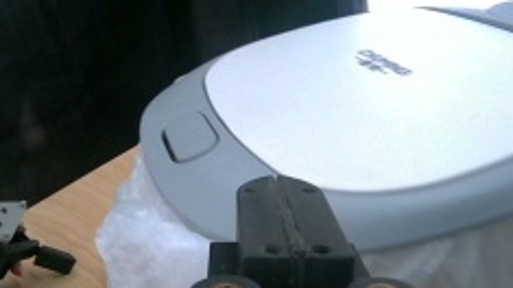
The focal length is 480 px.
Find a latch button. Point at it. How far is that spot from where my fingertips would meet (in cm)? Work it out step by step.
Where the fingertips would meet: pixel (272, 225), depth ~ 11.2 cm
Latch button: pixel (188, 134), depth ~ 20.8 cm
Forward = object depth - fingertip depth = 20.8 - 11.2 = 9.6 cm
Right of the fingertips ~ -2.9 cm
Down from the fingertips ~ -3.3 cm
Distance = sqrt(forward**2 + right**2 + down**2) = sqrt(9.6**2 + (-2.9)**2 + (-3.3)**2) = 10.6 cm
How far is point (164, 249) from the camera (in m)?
0.16
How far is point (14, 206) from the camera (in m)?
0.43
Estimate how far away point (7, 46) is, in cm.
122.3
